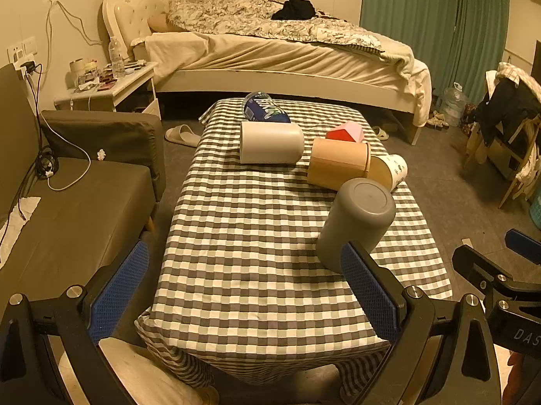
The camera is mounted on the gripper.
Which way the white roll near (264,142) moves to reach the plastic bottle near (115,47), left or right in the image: left.
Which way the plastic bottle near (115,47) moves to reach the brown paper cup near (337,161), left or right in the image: right.
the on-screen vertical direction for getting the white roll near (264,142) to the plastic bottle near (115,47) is up
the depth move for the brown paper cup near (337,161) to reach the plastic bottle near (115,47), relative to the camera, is farther
